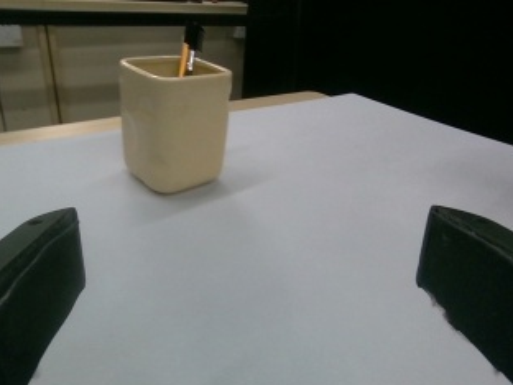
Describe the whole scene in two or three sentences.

A cream-coloured, rounded-square container holding a couple of slender items stands on a pale, flat surface. Two dark gripper fingers reach in from the left and right edges of the view. The background is dark on the right, with beige panels on the left.

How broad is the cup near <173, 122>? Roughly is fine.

about 10 cm

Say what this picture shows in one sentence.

The picture shows a cream holder with writing tools in it on a pale tabletop, seen between two dark gripper fingers.

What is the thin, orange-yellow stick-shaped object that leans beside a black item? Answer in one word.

Pencil

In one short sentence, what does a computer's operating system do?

It manages the computer's hardware and lets programs run.

